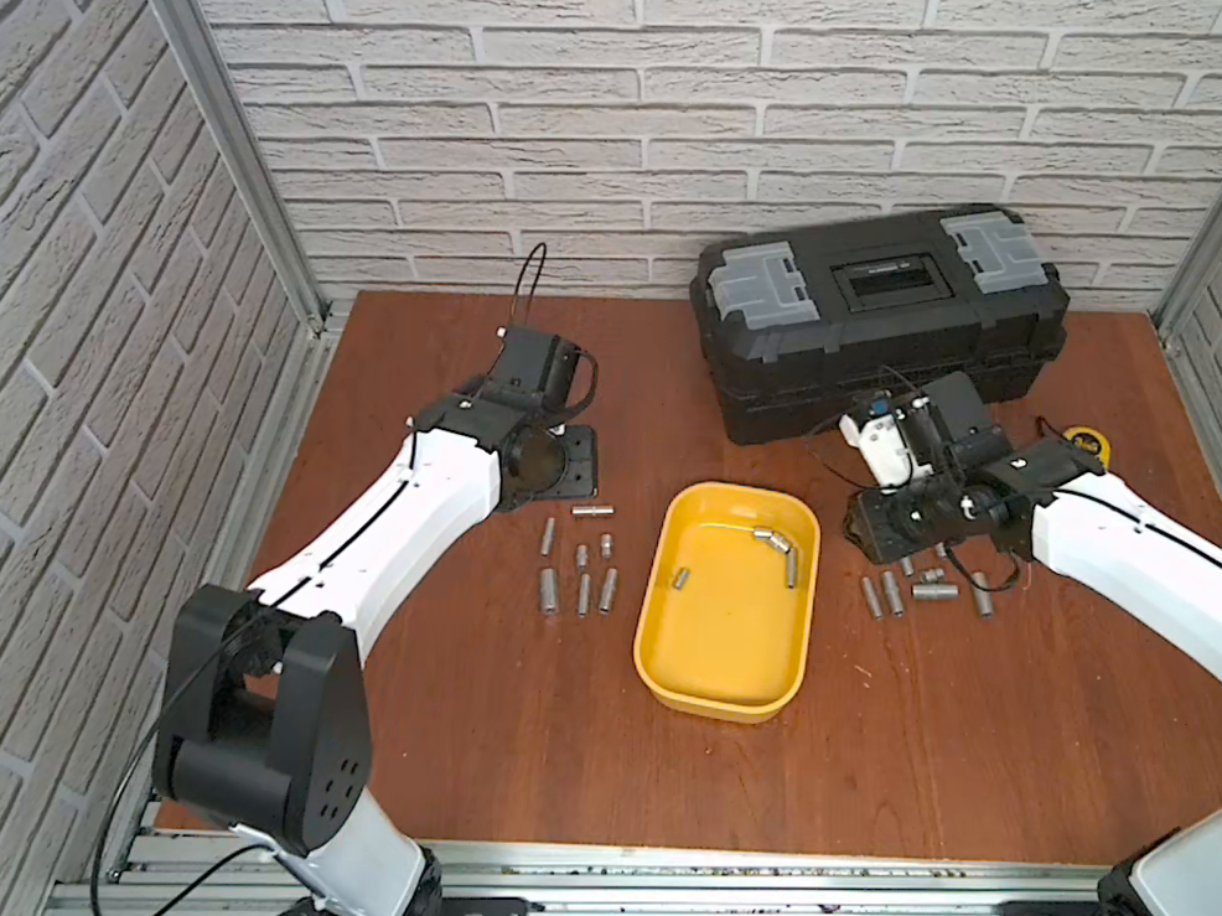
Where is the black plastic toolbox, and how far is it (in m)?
(800, 330), 0.974 m
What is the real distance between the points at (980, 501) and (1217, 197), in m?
0.747
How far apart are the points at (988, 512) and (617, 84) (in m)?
0.656
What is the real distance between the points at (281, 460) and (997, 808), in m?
0.883
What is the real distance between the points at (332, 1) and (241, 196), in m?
0.280
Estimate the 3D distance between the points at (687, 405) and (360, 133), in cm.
50.9
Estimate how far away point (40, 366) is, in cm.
74.7
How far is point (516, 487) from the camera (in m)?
0.641
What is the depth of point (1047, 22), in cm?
95.3
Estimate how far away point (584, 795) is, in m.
0.841
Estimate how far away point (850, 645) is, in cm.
93.2
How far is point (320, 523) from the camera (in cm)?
102.4
